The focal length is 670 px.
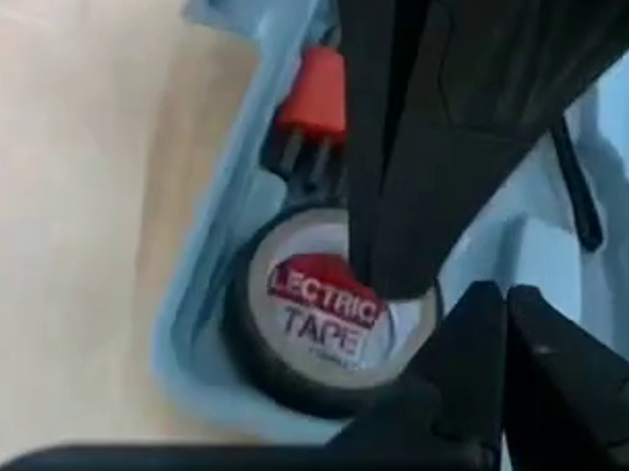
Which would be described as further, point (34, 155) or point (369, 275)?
point (34, 155)

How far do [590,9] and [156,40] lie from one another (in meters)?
0.145

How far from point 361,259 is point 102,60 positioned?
0.355 feet

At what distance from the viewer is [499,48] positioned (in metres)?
0.105

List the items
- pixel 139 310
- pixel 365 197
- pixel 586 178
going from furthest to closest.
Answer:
pixel 586 178 > pixel 139 310 > pixel 365 197

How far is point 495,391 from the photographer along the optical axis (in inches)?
2.63

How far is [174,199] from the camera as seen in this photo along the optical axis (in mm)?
187

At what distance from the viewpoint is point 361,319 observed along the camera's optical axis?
15.3 centimetres

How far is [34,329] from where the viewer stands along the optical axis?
0.161 meters

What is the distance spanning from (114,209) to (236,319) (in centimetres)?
4.9

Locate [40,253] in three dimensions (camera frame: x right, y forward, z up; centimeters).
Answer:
(-6.2, 17.0, -0.4)

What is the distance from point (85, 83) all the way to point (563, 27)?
140 millimetres

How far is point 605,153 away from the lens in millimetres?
233

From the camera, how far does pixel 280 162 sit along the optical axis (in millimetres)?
180

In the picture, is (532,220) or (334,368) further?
(532,220)

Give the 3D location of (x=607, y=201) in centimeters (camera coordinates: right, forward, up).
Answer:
(10.3, 22.2, 1.2)

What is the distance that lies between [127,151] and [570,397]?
0.151 metres

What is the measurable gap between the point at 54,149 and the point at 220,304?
63 millimetres

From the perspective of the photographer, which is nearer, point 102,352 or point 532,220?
point 102,352

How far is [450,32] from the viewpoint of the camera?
0.107 metres

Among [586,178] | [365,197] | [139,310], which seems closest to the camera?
[365,197]

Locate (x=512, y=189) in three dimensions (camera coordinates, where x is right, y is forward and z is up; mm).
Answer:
(67, 221, 16)

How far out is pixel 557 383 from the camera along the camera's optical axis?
0.068 metres
